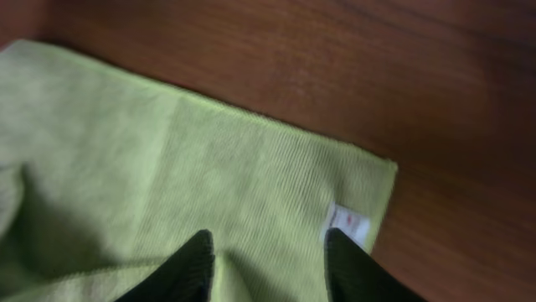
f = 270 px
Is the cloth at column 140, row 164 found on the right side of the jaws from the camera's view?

no

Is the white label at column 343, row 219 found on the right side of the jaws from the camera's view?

yes

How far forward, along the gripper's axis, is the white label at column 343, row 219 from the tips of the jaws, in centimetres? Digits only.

5.7

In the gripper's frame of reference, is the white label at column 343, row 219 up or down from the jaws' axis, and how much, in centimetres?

3.3 down

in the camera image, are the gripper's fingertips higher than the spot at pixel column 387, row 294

yes

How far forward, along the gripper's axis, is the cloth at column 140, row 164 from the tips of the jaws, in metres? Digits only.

0.094

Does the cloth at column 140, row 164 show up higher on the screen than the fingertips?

yes

